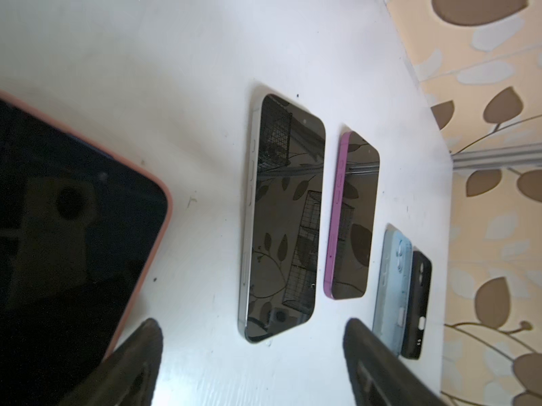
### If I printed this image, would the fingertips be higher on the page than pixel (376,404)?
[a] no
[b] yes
b

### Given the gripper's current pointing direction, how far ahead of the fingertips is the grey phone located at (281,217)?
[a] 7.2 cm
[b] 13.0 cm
a

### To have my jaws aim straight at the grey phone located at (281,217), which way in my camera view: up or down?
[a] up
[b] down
a

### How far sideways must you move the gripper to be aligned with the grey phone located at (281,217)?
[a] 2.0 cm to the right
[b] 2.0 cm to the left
a

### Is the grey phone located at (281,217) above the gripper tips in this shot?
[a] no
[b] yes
b

